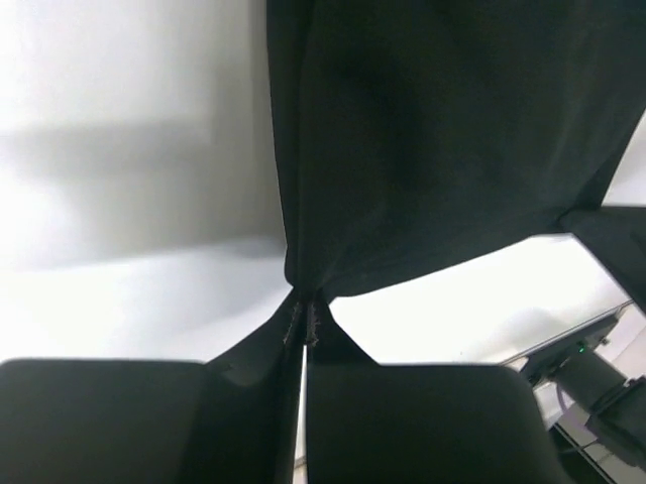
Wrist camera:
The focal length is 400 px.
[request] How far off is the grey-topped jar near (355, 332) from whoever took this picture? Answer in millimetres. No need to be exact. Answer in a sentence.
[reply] The camera can't see the grey-topped jar from here.
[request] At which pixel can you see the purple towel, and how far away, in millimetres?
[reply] I can't find the purple towel in this picture.
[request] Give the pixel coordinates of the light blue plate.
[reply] I don't see any light blue plate in this image.
